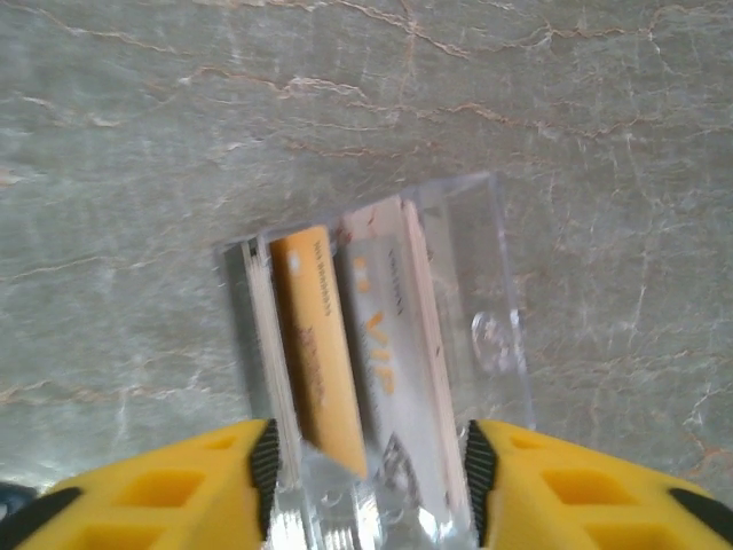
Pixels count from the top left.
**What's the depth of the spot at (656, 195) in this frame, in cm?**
22.8

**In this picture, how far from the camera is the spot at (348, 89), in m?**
0.216

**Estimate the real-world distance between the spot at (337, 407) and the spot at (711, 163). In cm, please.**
22.8

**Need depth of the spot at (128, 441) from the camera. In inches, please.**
8.3

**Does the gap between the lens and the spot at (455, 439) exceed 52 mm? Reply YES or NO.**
YES

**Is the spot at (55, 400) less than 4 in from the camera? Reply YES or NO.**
NO

